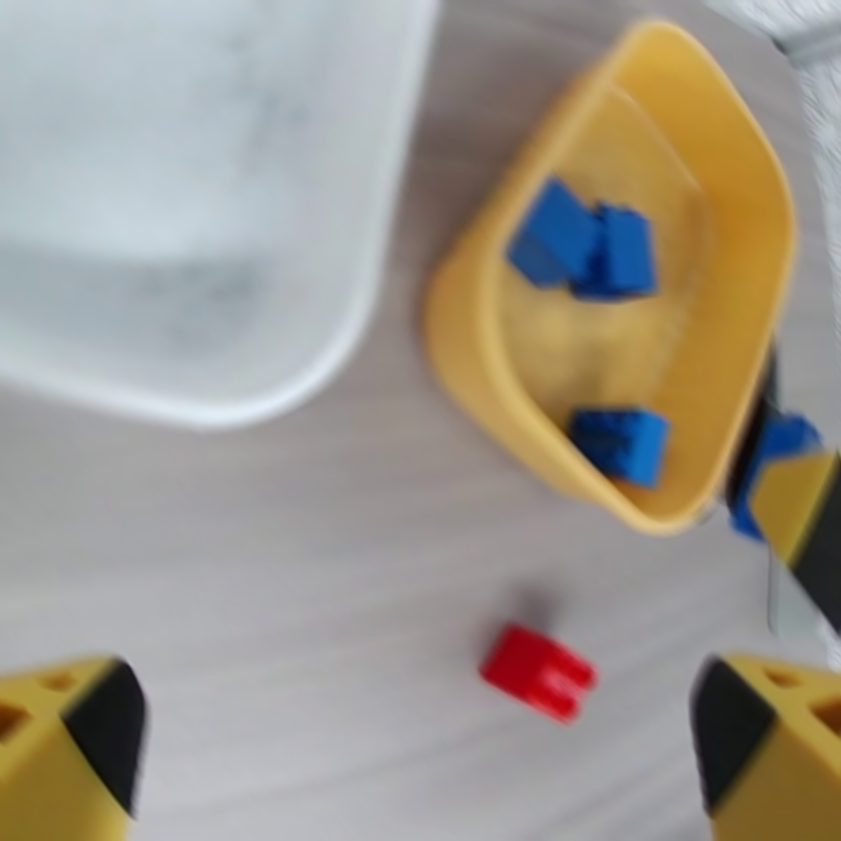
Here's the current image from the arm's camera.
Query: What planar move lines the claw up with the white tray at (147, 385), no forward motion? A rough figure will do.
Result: Left: 68 mm, up: 13 mm.
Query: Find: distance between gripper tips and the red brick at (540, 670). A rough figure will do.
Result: About 198 mm.
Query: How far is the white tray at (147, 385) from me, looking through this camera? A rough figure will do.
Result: About 165 mm.
